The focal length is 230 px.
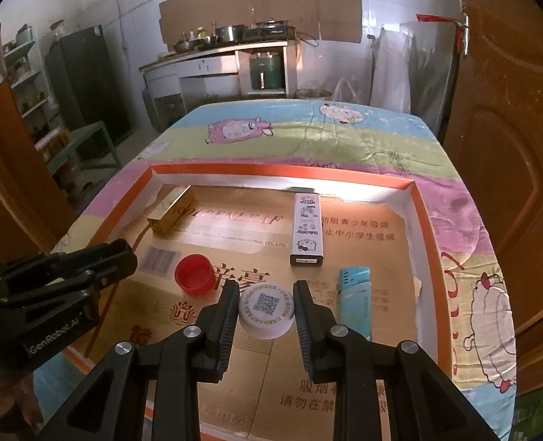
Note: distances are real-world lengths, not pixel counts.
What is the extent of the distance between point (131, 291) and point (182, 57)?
1.721m

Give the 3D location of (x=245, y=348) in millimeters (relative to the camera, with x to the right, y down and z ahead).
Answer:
(-17, 84, 136)

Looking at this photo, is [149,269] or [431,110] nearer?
[149,269]

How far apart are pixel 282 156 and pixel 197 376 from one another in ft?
0.894

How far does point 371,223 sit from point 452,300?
0.340 ft

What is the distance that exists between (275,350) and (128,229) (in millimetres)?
195

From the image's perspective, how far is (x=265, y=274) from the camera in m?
0.173

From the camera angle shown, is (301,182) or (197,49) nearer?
(301,182)

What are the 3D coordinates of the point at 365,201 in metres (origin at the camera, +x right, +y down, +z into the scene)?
(0.094, -0.019, 0.220)

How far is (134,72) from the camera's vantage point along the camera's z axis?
1.853 meters

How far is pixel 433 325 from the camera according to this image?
118 mm

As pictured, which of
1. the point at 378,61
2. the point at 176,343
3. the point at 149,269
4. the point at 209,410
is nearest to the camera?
the point at 176,343

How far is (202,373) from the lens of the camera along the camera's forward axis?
0.064 m

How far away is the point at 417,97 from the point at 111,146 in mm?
2046

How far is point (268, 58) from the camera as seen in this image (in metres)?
1.320

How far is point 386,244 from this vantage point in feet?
0.600

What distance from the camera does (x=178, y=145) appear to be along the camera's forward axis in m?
0.362

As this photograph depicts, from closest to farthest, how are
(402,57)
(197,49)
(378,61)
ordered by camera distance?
(402,57) < (378,61) < (197,49)

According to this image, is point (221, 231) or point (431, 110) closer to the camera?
point (221, 231)

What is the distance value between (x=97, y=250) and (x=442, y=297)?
25.6 centimetres

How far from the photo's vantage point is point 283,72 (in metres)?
1.372

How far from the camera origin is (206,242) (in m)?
0.200

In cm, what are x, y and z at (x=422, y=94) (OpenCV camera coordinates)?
(93.5, -79.0, 106.4)
